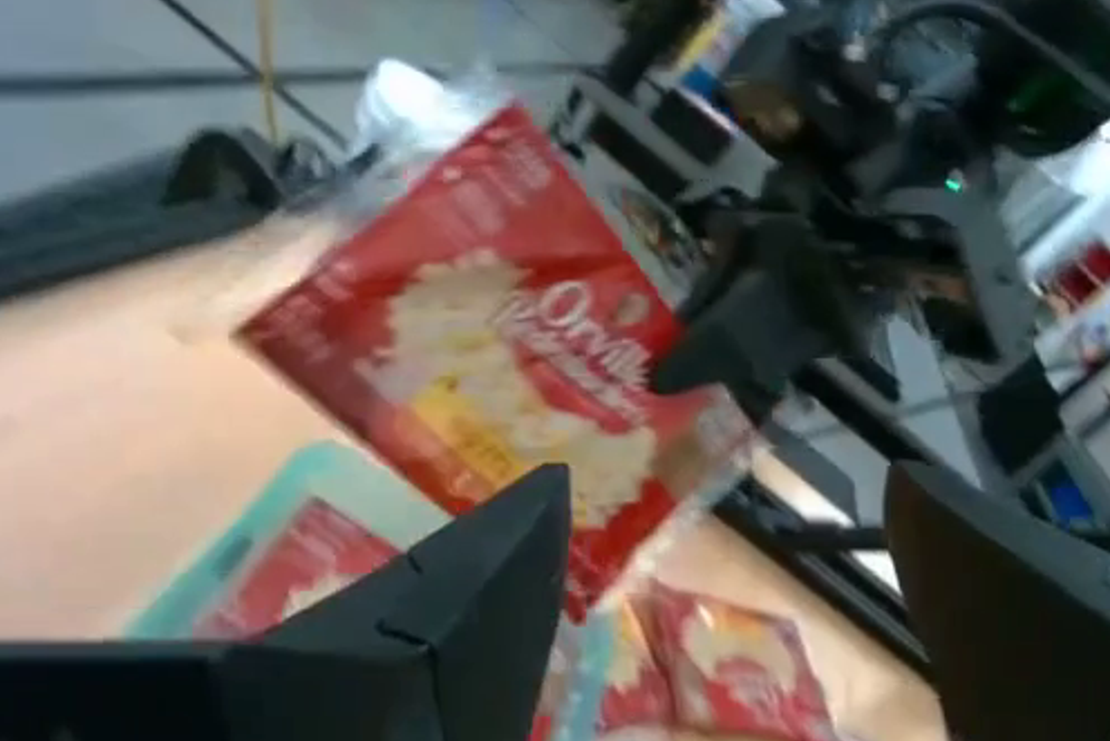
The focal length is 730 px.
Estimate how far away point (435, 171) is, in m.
0.212
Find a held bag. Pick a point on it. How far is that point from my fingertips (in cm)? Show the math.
Where the fingertips would meet: at (731, 501), depth: about 11.0 cm
Held bag: at (491, 357), depth: about 23.3 cm
Forward = object depth - fingertip depth = 23.3 - 11.0 = 12.3 cm
Right of the fingertips: about -6.6 cm
Down from the fingertips: about -2.5 cm
Total distance = sqrt(forward^2 + right^2 + down^2) = sqrt(12.3^2 + (-6.6)^2 + (-2.5)^2) = 14.2 cm
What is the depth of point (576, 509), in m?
0.261
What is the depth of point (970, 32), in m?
0.268
